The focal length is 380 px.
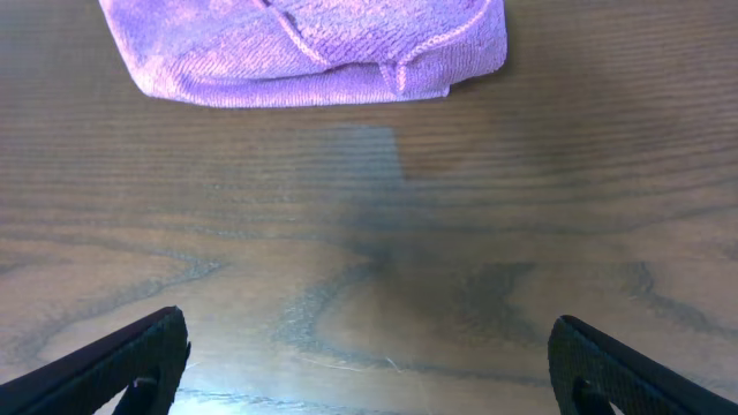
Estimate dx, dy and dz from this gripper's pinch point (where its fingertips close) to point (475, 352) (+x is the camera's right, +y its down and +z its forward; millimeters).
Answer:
(53, 35, 83)

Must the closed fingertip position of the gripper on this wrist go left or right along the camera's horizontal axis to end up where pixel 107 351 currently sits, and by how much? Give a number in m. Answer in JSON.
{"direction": "left", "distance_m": 0.048}

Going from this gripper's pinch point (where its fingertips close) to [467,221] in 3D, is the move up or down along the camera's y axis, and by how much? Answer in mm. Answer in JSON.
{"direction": "up", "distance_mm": 26}

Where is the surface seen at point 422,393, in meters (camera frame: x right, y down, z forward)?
(0.026, 0.088, 0.174)

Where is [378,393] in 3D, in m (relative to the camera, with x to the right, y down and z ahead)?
(0.006, 0.088, 0.175)

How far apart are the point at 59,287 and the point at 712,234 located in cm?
33.9

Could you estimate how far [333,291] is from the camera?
0.189 m

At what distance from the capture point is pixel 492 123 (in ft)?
0.689

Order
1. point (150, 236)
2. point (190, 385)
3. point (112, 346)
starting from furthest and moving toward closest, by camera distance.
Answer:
point (150, 236) → point (190, 385) → point (112, 346)

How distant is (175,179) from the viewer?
21.0 centimetres

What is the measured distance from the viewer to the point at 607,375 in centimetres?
7.3

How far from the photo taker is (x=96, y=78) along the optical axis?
9.12 inches

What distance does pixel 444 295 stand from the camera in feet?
0.609

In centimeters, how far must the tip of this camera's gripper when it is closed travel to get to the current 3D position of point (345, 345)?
9.3

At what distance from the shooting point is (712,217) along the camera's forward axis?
0.189m

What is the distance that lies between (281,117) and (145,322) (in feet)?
0.512

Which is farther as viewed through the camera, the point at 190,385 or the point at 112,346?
the point at 190,385

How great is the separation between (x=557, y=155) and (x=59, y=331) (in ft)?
0.911

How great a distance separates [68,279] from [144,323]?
0.160 meters

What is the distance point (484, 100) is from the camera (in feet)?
0.702

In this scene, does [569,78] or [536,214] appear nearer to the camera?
[536,214]

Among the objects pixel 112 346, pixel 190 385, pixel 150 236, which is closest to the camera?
pixel 112 346

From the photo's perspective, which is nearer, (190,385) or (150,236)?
(190,385)

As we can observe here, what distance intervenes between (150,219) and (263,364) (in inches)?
3.96

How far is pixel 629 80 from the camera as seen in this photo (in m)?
0.213

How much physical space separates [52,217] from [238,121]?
0.380 feet

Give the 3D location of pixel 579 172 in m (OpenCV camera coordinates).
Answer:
(0.115, -0.018, 0.200)
